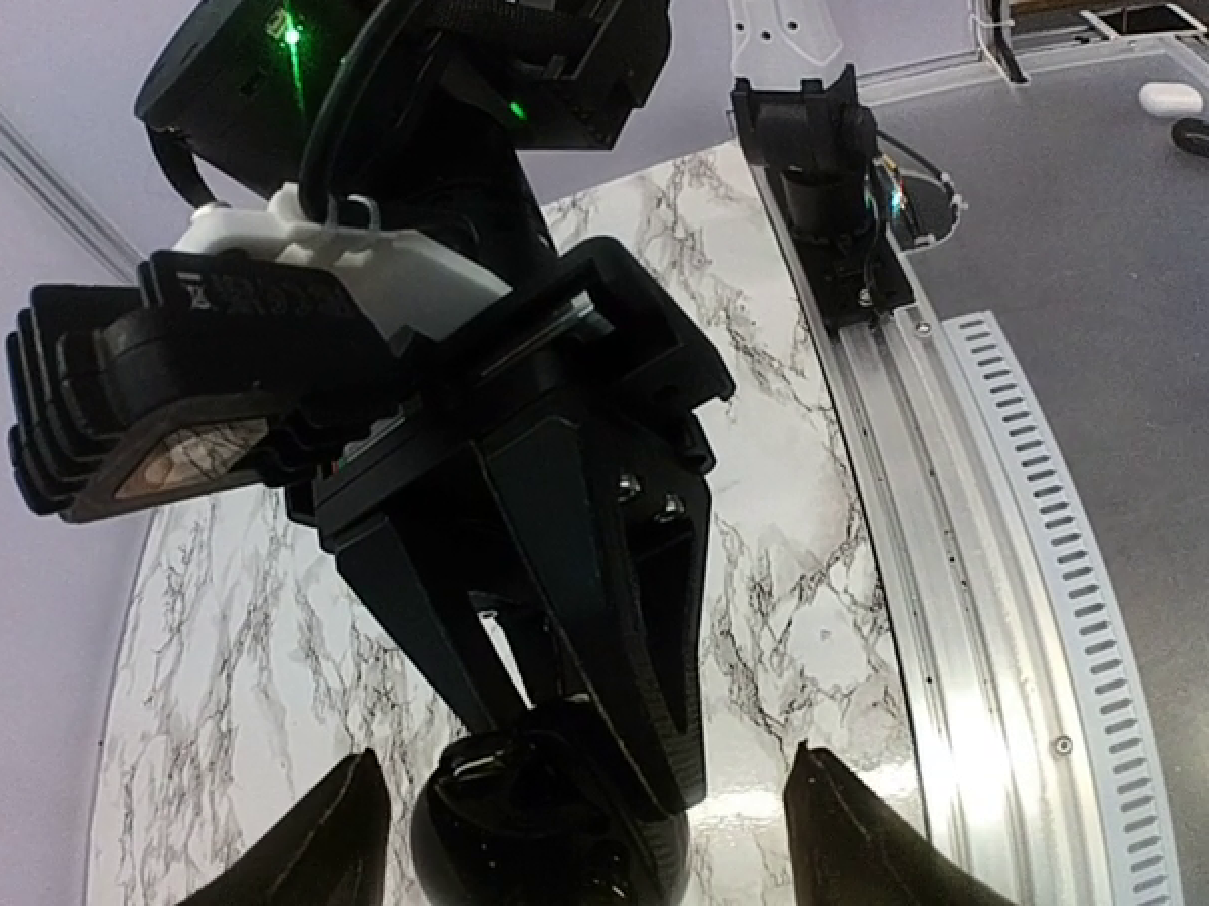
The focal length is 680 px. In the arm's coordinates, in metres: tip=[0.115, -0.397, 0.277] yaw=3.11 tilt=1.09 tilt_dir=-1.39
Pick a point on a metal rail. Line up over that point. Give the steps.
Metal rail: pixel (969, 466)
Spot straight below the gripper: (619, 798)
Offset right in the image ≈ 0.136 m
Offset up in the image ≈ 0.178 m
Image right, in the arm's axes = (cos(yaw), sin(yaw)) = (cos(3.11), sin(3.11)) = (-1.000, 0.032)
Image up, in the arm's axes = (-sin(yaw), cos(yaw)) = (-0.032, -1.000)
Move = offset right × image right + offset up × image up = 0.136 × (-1.000, 0.032) + 0.178 × (-0.032, -1.000) = (-0.142, -0.174) m
New position = tip + move = (0.115, -0.397) + (-0.142, -0.174) = (-0.027, -0.571) m
Distance to move = √((-0.142)² + (-0.174)²) = 0.225 m
Lined up already (within 0.02 m)? 0.225 ≥ 0.02, so no
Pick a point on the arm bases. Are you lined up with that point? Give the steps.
Arm bases: pixel (829, 165)
Spot straight below the gripper: (619, 798)
Offset right in the image ≈ 0.104 m
Offset up in the image ≈ 0.351 m
Image right, in the arm's axes = (cos(yaw), sin(yaw)) = (cos(3.11), sin(3.11)) = (-1.000, 0.032)
Image up, in the arm's axes = (-sin(yaw), cos(yaw)) = (-0.032, -1.000)
Move = offset right × image right + offset up × image up = 0.104 × (-1.000, 0.032) + 0.351 × (-0.032, -1.000) = (-0.115, -0.348) m
New position = tip + move = (0.115, -0.397) + (-0.115, -0.348) = (0.000, -0.745) m
Distance to move = √((-0.115)² + (-0.348)²) = 0.367 m
Lined up (within 0.02 m)? 0.367 ≥ 0.02, so no
